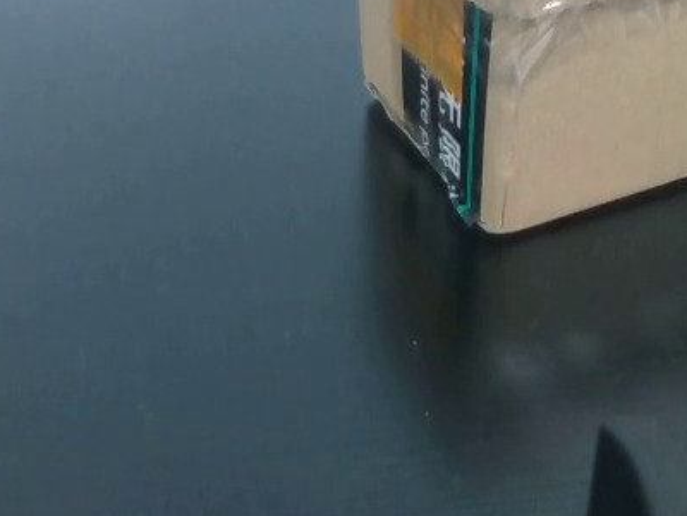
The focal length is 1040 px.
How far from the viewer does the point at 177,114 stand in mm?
418

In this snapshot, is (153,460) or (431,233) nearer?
(153,460)

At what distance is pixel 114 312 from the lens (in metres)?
0.326

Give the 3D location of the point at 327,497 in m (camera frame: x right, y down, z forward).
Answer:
(-0.004, 0.062, 0.270)

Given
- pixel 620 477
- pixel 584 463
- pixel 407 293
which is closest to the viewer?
pixel 620 477

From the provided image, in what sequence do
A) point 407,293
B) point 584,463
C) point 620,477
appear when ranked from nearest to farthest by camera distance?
point 620,477 < point 584,463 < point 407,293

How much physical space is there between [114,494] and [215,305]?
77 millimetres

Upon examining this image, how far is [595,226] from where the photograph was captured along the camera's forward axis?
35.6 cm

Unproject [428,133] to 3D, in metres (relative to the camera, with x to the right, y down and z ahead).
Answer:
(0.029, -0.043, 0.367)

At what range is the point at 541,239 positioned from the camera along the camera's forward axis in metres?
0.351

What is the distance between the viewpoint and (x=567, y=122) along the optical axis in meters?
0.327

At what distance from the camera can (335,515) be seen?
26.6cm

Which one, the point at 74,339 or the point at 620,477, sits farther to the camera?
the point at 74,339

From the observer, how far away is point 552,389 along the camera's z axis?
0.299 meters

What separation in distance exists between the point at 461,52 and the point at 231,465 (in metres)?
0.142

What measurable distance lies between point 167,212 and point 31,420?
10.1 cm

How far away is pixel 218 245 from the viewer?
1.154 ft

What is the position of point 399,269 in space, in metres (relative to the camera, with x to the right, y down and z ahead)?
(0.018, 0.004, 0.341)

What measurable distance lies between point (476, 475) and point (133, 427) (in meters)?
0.095

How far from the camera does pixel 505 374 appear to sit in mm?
304

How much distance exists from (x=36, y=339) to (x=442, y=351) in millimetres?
124

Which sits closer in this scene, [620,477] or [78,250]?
[620,477]

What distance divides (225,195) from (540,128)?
0.115m
